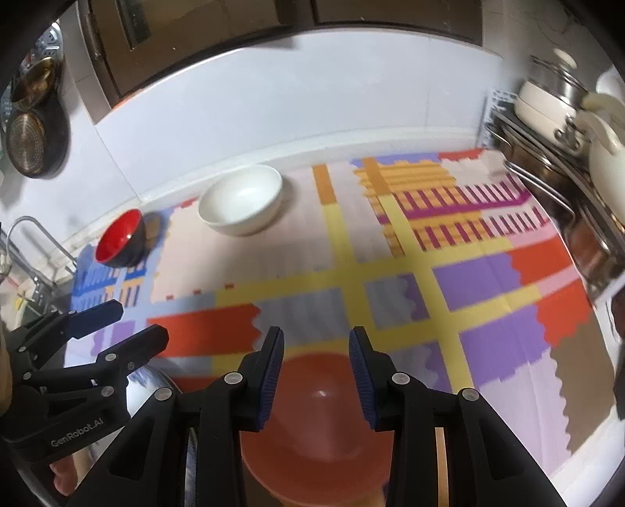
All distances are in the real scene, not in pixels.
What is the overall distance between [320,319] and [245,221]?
14.2 centimetres

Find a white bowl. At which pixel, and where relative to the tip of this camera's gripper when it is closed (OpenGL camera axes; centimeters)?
[241,199], offset (-11.8, 14.5, -22.4)

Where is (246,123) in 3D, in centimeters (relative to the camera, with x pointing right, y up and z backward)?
(-10.7, 22.3, -31.0)

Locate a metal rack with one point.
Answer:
(587, 188)

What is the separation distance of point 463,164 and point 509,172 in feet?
0.305

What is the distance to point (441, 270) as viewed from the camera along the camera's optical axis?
0.823 feet

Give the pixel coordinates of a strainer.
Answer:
(27, 144)

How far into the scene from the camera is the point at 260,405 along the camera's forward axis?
6.9 cm

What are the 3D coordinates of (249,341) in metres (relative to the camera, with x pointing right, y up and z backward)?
(-0.070, -0.076, -0.237)

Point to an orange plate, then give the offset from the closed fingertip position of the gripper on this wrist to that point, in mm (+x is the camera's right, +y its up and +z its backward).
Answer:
(316, 413), offset (0, -89, -51)

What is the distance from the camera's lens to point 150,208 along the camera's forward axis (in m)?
0.375

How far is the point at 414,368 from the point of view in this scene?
0.198m

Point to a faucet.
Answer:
[54,241]

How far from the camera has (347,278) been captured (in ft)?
0.864

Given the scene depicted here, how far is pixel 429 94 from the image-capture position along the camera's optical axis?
29.2cm

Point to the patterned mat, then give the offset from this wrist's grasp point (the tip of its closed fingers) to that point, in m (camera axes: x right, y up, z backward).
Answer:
(352, 273), offset (0.039, 0.031, -0.137)

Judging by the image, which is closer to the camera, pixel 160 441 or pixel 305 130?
pixel 160 441

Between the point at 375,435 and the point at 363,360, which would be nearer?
the point at 363,360

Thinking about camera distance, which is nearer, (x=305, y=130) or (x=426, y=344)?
(x=426, y=344)

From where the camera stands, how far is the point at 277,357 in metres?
0.100

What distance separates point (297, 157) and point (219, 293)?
0.244 metres

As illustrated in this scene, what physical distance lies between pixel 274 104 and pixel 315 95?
62mm

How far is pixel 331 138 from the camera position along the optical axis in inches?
13.92
